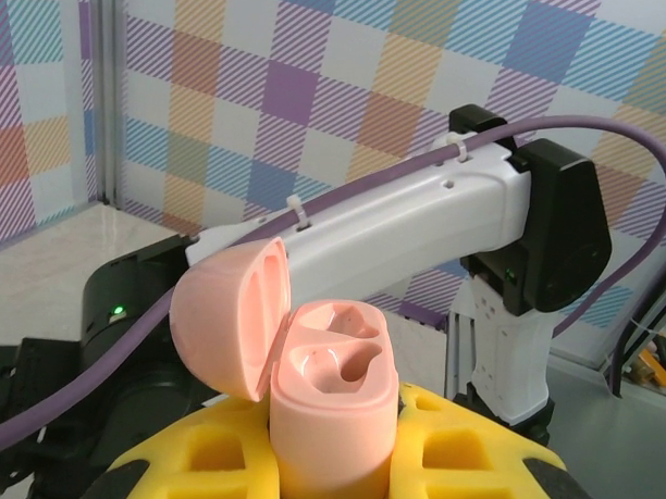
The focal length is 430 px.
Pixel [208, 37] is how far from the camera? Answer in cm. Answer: approximately 71.5 cm
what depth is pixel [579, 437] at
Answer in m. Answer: approximately 0.625 m
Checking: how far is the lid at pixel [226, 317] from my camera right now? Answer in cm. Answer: approximately 6.8 cm
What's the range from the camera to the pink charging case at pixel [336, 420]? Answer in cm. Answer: approximately 5.8 cm
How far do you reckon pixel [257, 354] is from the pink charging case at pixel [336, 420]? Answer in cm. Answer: approximately 2.1 cm
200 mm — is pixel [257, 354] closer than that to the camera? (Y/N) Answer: Y
